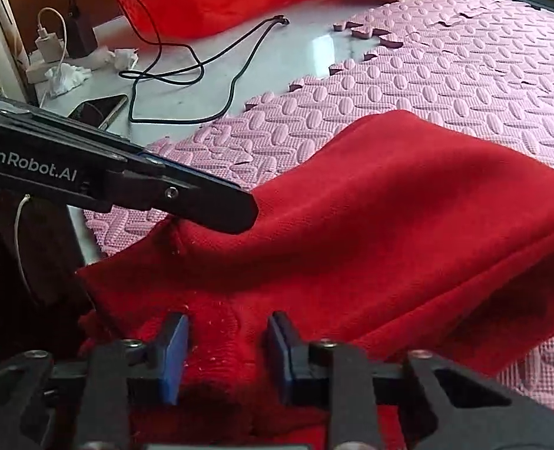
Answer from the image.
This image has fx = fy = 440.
What's the camera depth reading for the phone seen at column 100, row 109? Give it in centimeters.
=> 49.0 cm
How far back from the lens is point column 452, row 124? Give it in centimeters.
=> 34.9 cm
Please report the distance between the lens and point column 252, row 73. Give it in centimeters.
=> 49.9 cm
If you measured straight from the phone seen at column 100, row 109 to point column 449, row 432 with a ruler, what would you get? Give it in centimeters.
=> 52.3 cm
What's the range from the camera to point column 462, row 387? Give it in centimeters.
=> 7.8 cm
the depth at point column 507, row 328? Give it in centimeters.
=> 15.4 cm
